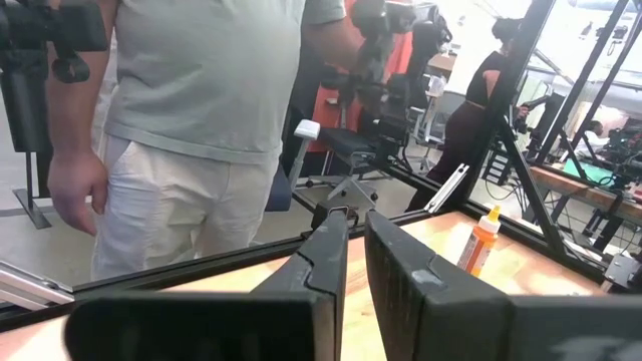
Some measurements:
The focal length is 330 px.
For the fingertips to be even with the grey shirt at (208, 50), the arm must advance 370 mm.
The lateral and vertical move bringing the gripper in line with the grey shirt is 164 mm to the left and 68 mm up.
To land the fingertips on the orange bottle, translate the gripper 207 mm to the right, 172 mm down and 289 mm forward.
